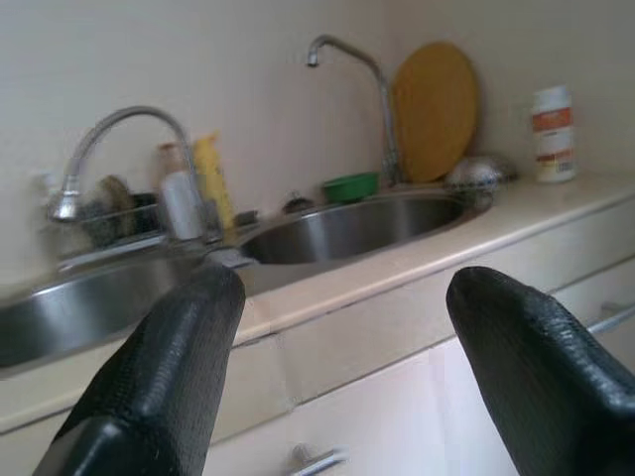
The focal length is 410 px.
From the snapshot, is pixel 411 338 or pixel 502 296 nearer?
pixel 502 296

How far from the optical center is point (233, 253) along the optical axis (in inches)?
24.30

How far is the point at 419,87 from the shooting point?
2.773 feet

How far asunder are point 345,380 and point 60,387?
0.216 metres

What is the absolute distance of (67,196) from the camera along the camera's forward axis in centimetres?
52.9

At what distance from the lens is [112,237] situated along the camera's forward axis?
723 millimetres

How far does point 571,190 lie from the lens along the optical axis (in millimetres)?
521

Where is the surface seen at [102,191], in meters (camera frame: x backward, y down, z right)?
(-0.722, -0.084, -0.390)

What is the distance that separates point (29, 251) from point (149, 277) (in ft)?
0.763

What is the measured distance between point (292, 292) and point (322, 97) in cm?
62.2

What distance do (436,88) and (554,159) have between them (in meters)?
0.318

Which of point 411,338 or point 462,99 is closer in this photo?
point 411,338

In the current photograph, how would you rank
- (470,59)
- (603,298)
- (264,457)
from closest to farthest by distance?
(264,457), (603,298), (470,59)

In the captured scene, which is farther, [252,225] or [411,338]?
[252,225]

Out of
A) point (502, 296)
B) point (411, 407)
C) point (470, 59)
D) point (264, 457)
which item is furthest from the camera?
point (470, 59)

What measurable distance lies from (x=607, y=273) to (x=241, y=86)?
27.75 inches

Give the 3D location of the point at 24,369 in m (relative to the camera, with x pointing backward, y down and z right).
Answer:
(-0.336, 0.109, -0.247)

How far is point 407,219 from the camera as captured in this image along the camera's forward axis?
77.9 centimetres

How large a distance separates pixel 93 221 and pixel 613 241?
0.769m

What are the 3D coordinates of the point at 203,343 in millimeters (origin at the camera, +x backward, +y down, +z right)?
(-73, 19, -21)

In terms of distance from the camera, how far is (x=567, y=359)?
62 millimetres

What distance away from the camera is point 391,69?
929 mm

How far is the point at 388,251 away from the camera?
43.3 cm
